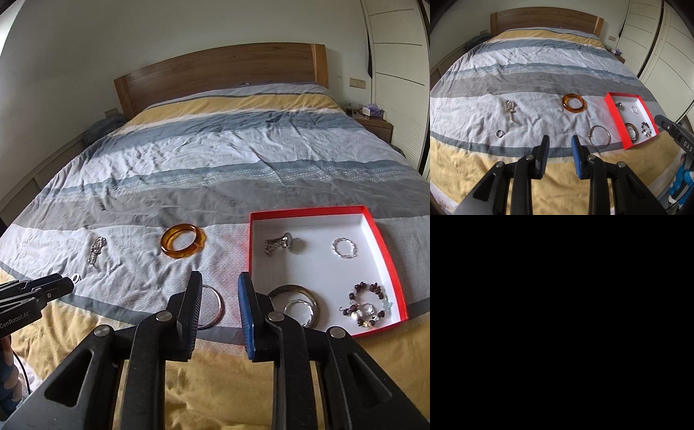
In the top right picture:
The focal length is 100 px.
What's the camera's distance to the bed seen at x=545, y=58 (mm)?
545 millimeters

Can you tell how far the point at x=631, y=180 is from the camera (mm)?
46 millimeters

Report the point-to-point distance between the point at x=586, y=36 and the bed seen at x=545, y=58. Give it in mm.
1024 millimeters

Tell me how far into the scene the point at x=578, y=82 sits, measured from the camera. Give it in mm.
411 millimeters

